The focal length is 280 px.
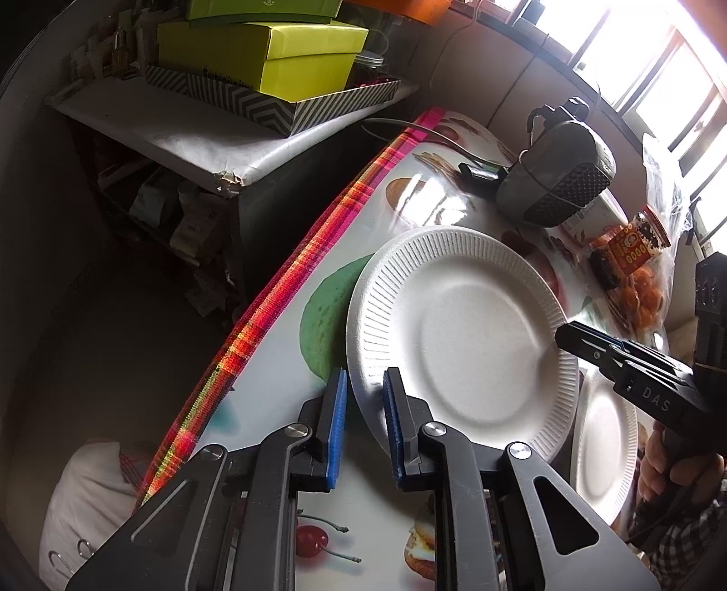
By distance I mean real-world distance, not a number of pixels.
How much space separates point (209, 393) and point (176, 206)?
46.9 centimetres

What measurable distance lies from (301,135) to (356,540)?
30.4 centimetres

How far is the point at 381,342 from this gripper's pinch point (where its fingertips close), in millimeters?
20

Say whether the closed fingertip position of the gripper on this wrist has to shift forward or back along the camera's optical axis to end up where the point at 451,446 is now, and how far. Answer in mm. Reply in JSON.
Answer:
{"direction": "back", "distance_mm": 63}

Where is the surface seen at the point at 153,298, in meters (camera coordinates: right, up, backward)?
(-0.626, 0.021, -0.671)

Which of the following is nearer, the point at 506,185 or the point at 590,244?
the point at 506,185

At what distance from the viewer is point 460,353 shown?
0.514ft

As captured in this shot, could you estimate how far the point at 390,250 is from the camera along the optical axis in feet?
0.522

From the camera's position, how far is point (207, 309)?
2.182 feet

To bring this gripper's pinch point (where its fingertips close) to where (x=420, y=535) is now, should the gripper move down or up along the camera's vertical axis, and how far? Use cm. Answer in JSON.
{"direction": "down", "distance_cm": 8.4}

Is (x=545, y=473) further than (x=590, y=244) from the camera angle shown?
No

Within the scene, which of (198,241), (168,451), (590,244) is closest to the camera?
(168,451)

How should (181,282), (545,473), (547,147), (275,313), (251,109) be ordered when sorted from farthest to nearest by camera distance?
(181,282)
(251,109)
(547,147)
(275,313)
(545,473)

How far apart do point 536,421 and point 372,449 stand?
110 millimetres

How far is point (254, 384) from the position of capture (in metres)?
0.119

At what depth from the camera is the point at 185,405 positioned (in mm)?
107

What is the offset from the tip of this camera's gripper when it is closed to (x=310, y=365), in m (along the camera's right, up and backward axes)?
(-0.025, 0.006, 0.000)

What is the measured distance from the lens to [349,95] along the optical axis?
234 mm

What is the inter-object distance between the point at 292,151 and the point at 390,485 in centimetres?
26.0

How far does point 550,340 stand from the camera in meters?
0.175

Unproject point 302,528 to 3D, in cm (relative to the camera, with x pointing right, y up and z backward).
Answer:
(-2.7, -10.1, -9.5)

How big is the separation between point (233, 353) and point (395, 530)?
119mm

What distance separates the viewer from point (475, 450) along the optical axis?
0.069 metres

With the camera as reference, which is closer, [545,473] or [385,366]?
[545,473]

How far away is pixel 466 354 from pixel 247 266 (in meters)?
0.291

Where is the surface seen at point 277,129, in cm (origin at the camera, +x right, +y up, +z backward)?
(-7.7, 16.1, -21.2)

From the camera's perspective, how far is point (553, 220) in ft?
0.793
